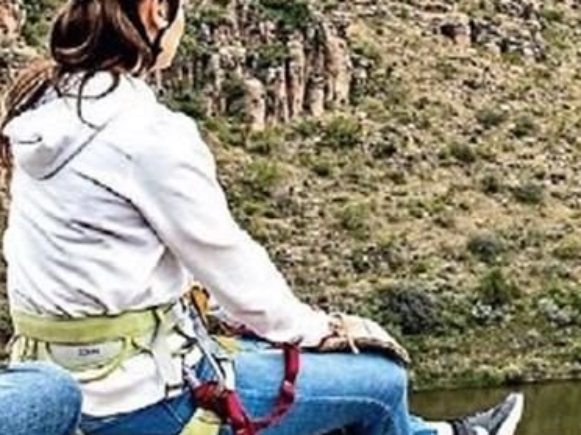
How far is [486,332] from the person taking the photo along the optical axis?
48665 mm

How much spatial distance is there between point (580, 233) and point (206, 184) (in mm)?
52639

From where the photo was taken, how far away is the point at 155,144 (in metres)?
4.26

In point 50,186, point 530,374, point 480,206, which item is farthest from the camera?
point 480,206

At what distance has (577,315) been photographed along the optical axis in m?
50.6

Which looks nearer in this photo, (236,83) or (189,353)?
(189,353)

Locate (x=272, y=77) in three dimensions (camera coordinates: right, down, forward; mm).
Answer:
(-572, -4458, 55409)

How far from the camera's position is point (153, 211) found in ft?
14.0

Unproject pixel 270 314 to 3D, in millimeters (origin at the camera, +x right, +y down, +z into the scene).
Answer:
(-50, 248, 4469)

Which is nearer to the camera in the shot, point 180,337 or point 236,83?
point 180,337

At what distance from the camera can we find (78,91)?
14.2 feet

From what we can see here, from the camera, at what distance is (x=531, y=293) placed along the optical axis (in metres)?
51.3

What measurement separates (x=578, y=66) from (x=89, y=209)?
6605cm

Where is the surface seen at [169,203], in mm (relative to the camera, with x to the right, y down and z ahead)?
(-295, -34, 4255)

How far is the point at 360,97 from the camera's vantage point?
194 ft

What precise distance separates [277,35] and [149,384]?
52.6 metres

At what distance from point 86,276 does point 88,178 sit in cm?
24

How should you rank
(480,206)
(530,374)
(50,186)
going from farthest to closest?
(480,206) > (530,374) > (50,186)

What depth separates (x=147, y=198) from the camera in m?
4.26

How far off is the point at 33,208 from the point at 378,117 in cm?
5438

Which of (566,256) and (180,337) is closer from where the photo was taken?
(180,337)

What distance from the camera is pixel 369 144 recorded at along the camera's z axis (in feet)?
186

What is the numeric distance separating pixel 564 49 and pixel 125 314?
221ft
